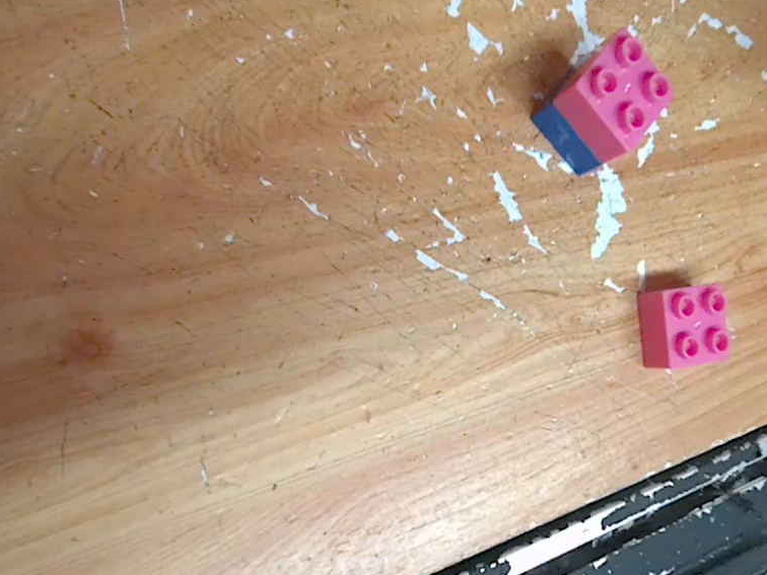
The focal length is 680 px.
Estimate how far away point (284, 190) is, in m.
0.249
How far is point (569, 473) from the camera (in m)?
0.293
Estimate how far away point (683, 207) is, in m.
0.311
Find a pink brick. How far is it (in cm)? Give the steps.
Position in the image: (686, 329)
Endpoints: (641, 332), (726, 323)
Span in the image = √((726 - 641)² + (332 - 323)²) = 85 px
True span ≈ 3.6 cm
Depth = focal length · true span / span in the image = 680 · 3.6 / 85 = 28.8 cm
